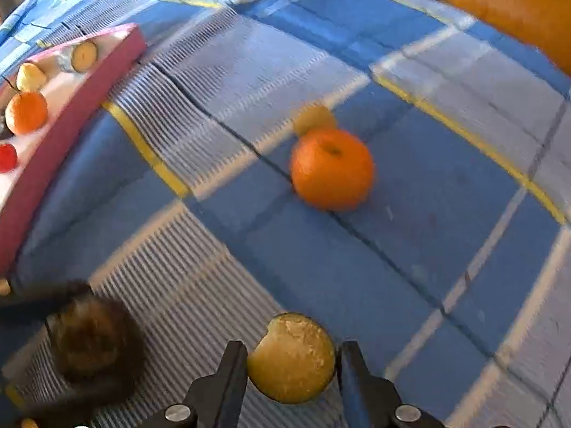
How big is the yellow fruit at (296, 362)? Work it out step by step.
Physical size ≈ 2.9 cm
Edges: (261, 340), (329, 383)
Apparent size = √((329 - 261)² + (383 - 340)²) = 80 px
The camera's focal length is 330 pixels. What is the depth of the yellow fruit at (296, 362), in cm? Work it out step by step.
Depth = focal length · physical size / apparent size = 330 · 2.9 / 80 = 12.0 cm
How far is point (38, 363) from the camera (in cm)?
13.7
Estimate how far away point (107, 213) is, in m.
0.171
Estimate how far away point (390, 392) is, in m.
0.091
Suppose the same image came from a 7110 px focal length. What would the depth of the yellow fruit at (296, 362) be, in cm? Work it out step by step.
Depth = focal length · physical size / apparent size = 7110 · 2.9 / 80 = 257.7 cm
